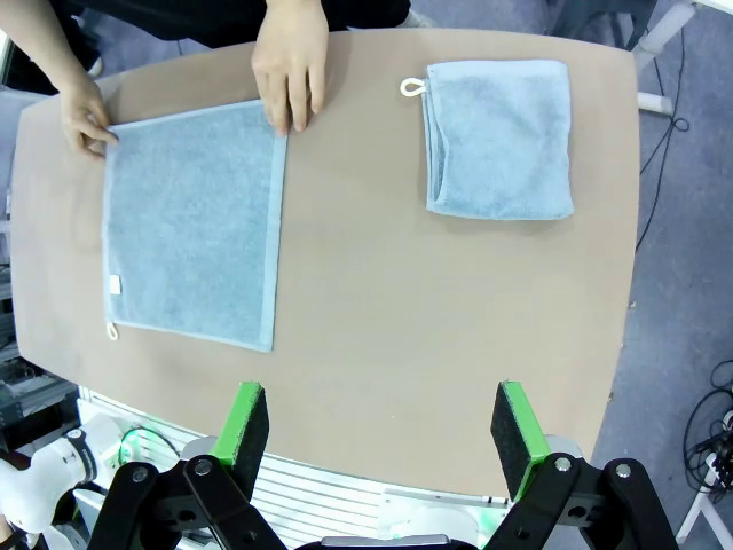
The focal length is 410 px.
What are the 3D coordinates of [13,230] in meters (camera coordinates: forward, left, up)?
(0.701, 0.826, 0.122)

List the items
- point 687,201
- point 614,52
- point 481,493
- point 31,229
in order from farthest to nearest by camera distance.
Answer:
point 687,201, point 31,229, point 481,493, point 614,52

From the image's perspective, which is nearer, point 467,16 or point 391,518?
point 391,518

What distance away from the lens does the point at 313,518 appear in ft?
2.437

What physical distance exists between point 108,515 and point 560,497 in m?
0.104

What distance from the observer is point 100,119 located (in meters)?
0.559

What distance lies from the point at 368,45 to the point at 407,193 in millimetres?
202

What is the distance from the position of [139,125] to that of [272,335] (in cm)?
40.6

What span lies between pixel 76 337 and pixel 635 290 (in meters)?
1.588

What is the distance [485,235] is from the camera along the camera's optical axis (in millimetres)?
463

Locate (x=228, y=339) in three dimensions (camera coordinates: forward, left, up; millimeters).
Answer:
(567, 201, -80)

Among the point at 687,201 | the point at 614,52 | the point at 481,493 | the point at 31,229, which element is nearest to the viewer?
the point at 614,52

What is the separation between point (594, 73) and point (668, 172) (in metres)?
1.062

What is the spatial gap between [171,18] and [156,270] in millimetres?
384

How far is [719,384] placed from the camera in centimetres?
115.0

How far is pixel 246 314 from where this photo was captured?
1.816 ft

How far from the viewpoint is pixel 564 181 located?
1.326 ft

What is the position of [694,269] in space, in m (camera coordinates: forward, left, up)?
(1.147, -1.152, 0.048)

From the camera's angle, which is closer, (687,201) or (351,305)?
(351,305)

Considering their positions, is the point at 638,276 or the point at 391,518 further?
the point at 638,276

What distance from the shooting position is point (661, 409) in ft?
4.032

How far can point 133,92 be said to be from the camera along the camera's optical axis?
0.566 meters

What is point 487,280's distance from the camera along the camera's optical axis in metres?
0.469
